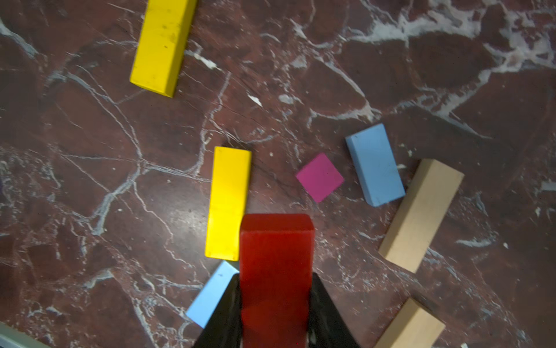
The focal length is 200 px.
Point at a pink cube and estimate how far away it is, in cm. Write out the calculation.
Position in the image: (319, 177)
Endpoints: (308, 163), (332, 191)
Span in the image = √((332 − 308)² + (191 − 163)²) = 37 px
Real span ≈ 3.0 cm
Distance = focal length × real span ÷ span in the image = 200 × 3.0 ÷ 37 = 16.2 cm
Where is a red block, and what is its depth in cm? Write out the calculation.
Position in the image: (276, 237)
Endpoints: (240, 281), (311, 281)
Span in the image = 311 − 240 = 71 px
Real span ≈ 2.8 cm
Distance = focal length × real span ÷ span in the image = 200 × 2.8 ÷ 71 = 7.9 cm
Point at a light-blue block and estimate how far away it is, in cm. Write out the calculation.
Position in the image: (369, 148)
Endpoints: (364, 130), (387, 202)
Span in the image = √((387 − 364)² + (202 − 130)²) = 76 px
Real span ≈ 6.0 cm
Distance = focal length × real span ÷ span in the image = 200 × 6.0 ÷ 76 = 15.8 cm
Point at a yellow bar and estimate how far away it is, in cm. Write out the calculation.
Position in the image: (232, 160)
Endpoints: (222, 259), (233, 148)
Span in the image = √((233 − 222)² + (259 − 148)²) = 112 px
Real span ≈ 9.0 cm
Distance = focal length × real span ÷ span in the image = 200 × 9.0 ÷ 112 = 16.1 cm
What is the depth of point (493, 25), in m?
0.169
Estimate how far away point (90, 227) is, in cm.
18.5
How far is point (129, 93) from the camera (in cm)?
17.5
